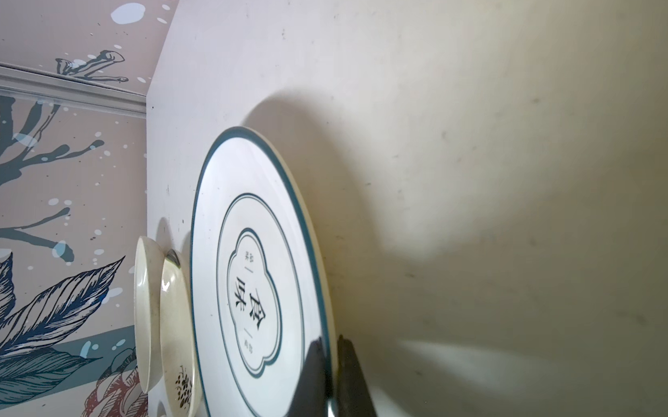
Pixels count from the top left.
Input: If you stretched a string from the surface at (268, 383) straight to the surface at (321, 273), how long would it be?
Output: 95 millimeters
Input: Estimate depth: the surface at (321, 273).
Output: 88 millimeters
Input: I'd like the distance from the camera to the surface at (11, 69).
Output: 468 millimeters
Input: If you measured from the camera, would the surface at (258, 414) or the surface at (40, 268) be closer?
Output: the surface at (258, 414)
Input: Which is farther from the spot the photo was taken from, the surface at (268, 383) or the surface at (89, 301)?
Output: the surface at (89, 301)
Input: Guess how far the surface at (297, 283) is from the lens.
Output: 120 millimeters
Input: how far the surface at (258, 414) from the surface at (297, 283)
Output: 91 millimeters
